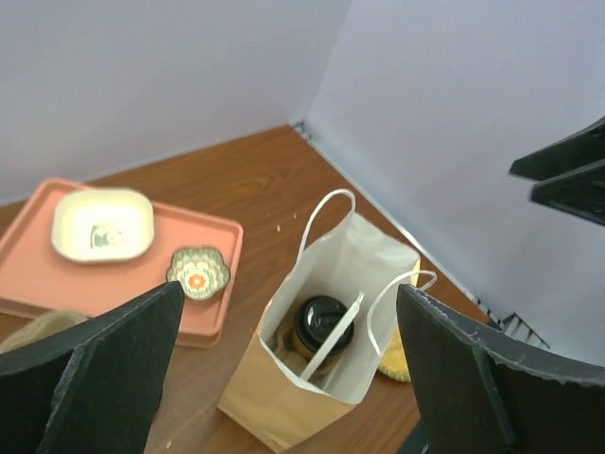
Has the white stick at column 332, row 338 got more than 0.3 metres of space between it and the camera?
[A] No
[B] Yes
-> [B]
Has the small floral dish at column 198, row 272 got more than 0.89 metres of space between it and the camera?
[A] Yes
[B] No
-> [B]
Has the point at column 477, row 65 got more than 1 metre of space between it and the camera?
[A] No
[B] Yes
-> [A]
Has the point at column 302, row 437 got more than 0.27 metres of space between it and the camera?
[A] Yes
[B] No
-> [A]
Has the point at column 261, row 437 got more than 0.7 metres of space between it and the camera?
[A] No
[B] Yes
-> [A]
Has the point at column 552, row 31 got more than 0.3 metres of space between it and the camera?
[A] No
[B] Yes
-> [B]
